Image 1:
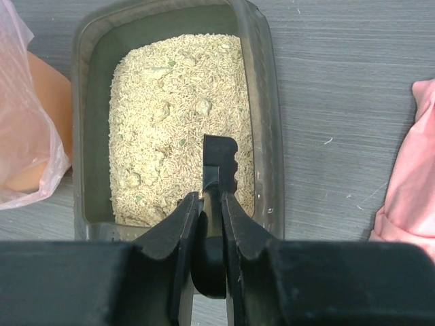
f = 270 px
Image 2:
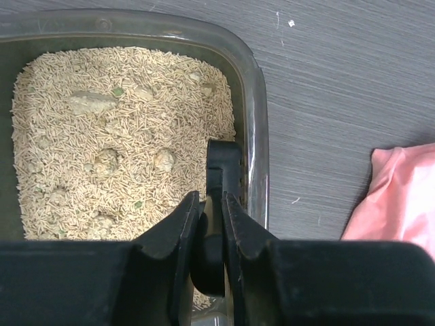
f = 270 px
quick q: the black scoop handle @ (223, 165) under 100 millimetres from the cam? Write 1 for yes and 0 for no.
0

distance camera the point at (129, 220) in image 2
Close to 285 millimetres.

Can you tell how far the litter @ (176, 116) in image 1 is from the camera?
Around 368 millimetres.

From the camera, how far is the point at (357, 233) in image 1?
319 millimetres, roughly.

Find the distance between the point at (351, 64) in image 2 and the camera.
Roughly 322 millimetres from the viewpoint.

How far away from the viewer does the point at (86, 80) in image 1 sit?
It's 357 millimetres away.

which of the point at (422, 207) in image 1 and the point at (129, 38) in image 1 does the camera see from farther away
Probably the point at (129, 38) in image 1.

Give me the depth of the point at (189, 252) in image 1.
92 millimetres or so.

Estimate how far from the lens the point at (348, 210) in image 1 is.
Close to 325 millimetres.

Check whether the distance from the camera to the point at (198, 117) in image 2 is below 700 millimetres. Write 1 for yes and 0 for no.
1

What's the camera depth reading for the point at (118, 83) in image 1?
401 millimetres, roughly.

